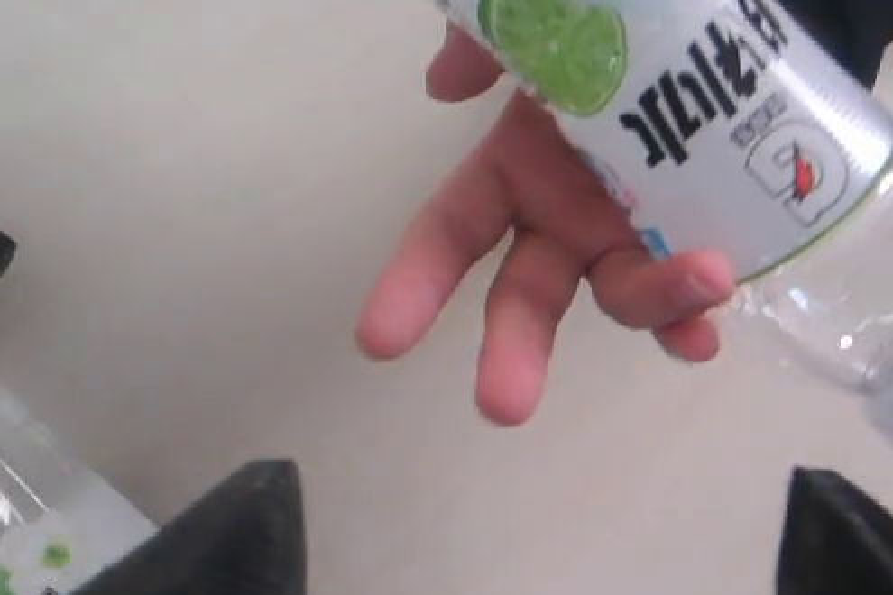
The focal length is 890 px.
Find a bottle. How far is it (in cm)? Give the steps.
Location: (735, 143)
Endpoints: (627, 212), (813, 41)
Apparent size = sqrt((813 - 627)^2 + (212 - 41)^2) = 253 px
Actual size ≈ 4.9 cm
Distance = focal length * actual size / apparent size = 890 * 4.9 / 253 = 17.2 cm
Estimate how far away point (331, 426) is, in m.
0.333
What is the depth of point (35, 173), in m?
0.303
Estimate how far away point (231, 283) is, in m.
0.324
